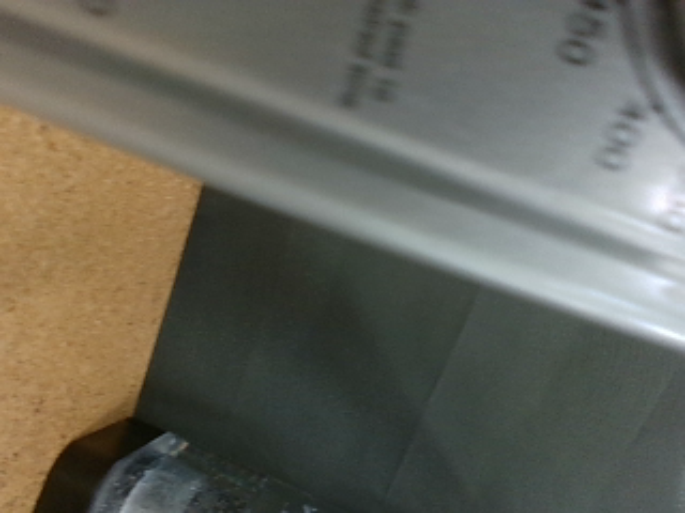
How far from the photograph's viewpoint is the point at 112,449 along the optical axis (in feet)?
1.350

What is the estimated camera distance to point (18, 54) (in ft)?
0.199

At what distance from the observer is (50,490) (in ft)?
1.250

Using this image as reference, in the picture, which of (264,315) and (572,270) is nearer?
(572,270)

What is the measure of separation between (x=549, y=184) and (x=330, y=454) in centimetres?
44.5

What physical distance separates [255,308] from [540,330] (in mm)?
190

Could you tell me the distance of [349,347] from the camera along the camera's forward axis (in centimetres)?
44.7

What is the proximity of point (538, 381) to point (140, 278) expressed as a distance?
10.15 inches

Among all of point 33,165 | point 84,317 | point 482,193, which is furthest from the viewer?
point 84,317

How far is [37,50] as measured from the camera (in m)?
0.060

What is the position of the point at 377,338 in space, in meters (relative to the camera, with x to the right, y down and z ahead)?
(0.017, 0.057, 0.440)

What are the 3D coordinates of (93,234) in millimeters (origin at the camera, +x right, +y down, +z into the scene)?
(-126, -10, 320)

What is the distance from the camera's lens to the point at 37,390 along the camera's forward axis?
0.329 m

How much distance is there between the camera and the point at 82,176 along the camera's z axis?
0.290m

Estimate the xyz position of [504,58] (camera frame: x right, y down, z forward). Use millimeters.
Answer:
(13, -17, 57)

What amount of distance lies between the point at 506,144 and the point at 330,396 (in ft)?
1.372

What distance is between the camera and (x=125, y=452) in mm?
417

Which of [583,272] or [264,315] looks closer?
[583,272]

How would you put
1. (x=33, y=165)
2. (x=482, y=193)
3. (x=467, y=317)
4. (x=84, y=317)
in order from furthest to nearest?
(x=467, y=317), (x=84, y=317), (x=33, y=165), (x=482, y=193)

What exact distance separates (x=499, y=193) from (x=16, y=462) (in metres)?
0.351

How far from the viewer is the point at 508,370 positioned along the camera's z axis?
42.5 centimetres

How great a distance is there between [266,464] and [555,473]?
0.206m

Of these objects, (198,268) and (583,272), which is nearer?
(583,272)
